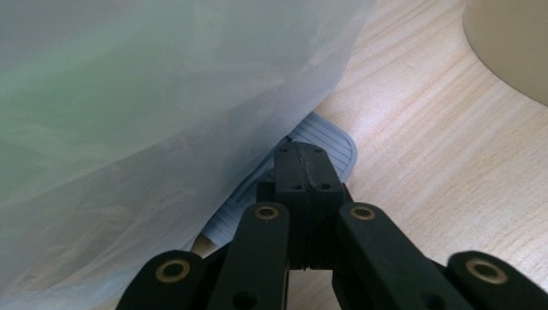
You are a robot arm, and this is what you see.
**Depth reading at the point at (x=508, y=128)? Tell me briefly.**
Roughly 127mm from the viewpoint.

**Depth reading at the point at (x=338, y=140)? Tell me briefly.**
Roughly 107mm from the viewpoint.

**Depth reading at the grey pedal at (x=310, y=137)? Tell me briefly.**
Roughly 111mm from the viewpoint.

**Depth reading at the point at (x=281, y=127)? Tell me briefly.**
Roughly 85mm from the viewpoint.

